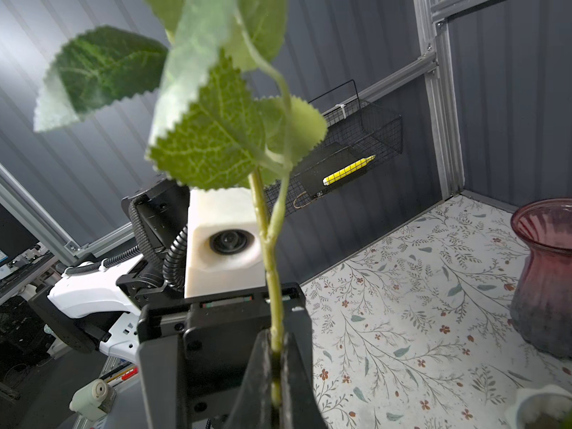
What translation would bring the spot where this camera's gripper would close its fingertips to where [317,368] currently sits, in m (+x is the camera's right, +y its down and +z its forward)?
(0.070, 0.257, 0.425)

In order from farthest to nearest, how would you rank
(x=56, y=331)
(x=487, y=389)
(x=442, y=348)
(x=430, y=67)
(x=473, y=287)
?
1. (x=430, y=67)
2. (x=473, y=287)
3. (x=442, y=348)
4. (x=487, y=389)
5. (x=56, y=331)

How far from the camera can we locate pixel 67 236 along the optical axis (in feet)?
1.855

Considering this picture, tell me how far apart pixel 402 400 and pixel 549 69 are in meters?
0.619

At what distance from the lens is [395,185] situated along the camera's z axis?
75.6 cm

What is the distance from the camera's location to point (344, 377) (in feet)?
1.596

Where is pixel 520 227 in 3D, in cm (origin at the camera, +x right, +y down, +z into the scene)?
(32.0, 1.6, 34.1)

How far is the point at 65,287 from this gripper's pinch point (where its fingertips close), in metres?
0.384

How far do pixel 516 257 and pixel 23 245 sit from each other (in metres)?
1.140

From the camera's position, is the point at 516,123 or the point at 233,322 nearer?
the point at 233,322

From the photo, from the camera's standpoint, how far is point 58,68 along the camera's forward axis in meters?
0.060

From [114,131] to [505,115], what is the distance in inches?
34.82

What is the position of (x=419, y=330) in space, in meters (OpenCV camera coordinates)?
(0.265, 0.217, 0.497)

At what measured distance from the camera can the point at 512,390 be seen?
380 millimetres

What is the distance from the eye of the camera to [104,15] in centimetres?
43.9

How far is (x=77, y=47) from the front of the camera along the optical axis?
61 millimetres

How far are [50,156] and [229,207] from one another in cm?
63.8

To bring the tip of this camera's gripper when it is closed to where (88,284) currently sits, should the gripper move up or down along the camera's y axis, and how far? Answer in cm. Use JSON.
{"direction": "down", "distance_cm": 3.7}

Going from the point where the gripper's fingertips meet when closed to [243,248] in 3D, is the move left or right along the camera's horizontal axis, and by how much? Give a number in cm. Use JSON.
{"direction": "left", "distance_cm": 1.8}

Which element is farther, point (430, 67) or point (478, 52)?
point (430, 67)

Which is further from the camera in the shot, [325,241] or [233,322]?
[325,241]

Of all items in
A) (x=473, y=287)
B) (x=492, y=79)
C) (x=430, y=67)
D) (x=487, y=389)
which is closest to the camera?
(x=487, y=389)

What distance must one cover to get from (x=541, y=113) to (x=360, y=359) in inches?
23.40

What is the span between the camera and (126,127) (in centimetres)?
51.6

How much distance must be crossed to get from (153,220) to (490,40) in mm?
719

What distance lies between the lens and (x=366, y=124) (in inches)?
25.11

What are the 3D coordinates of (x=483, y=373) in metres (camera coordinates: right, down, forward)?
(0.320, 0.241, 0.408)
